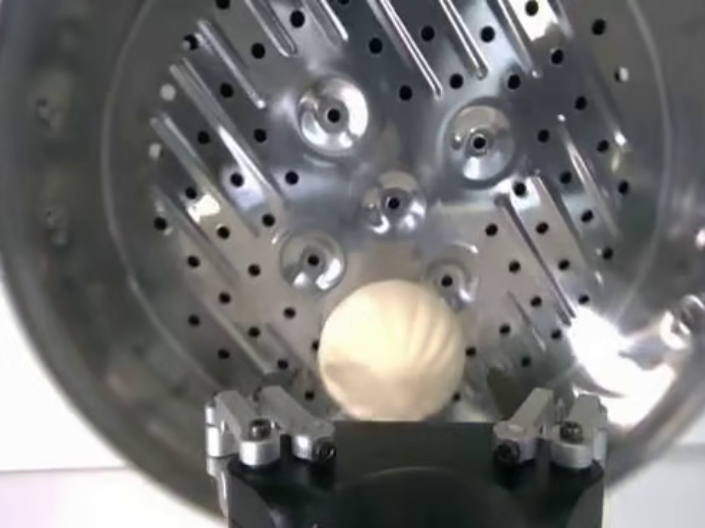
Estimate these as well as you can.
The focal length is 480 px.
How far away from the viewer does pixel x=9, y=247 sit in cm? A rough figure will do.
18 cm
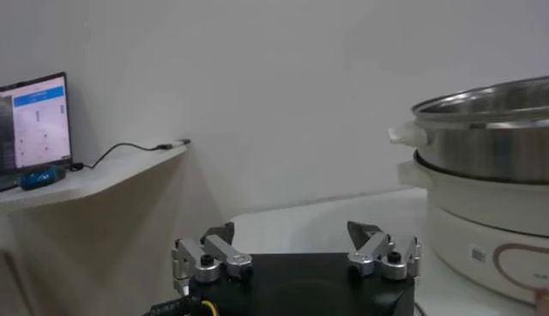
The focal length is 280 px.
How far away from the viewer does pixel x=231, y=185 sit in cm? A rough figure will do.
76 cm
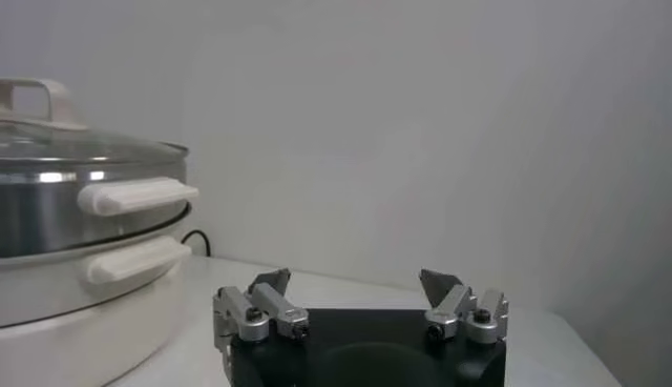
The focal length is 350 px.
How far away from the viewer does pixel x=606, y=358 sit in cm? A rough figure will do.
55 cm
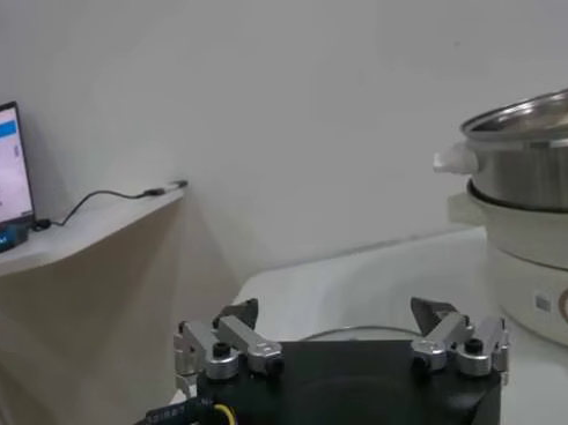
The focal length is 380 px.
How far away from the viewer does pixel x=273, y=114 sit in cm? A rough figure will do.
72 cm
